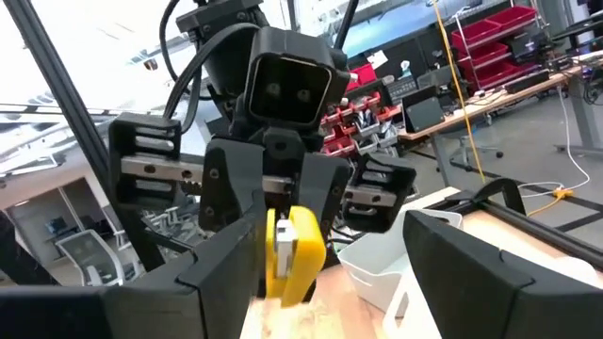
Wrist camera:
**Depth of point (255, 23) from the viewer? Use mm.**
Relative to the camera, point (255, 23) sits at a depth of 229 millimetres.

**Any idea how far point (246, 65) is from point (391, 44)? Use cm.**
Straight-line distance, point (246, 65) to point (391, 44): 492.4 centimetres.

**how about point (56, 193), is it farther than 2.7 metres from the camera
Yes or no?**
Yes

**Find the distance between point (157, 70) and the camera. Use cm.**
Point (157, 70) sits 437.1 centimetres from the camera.

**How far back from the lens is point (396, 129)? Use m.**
Measured from the camera, point (396, 129) is 2.361 metres away.

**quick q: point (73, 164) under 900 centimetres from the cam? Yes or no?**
Yes

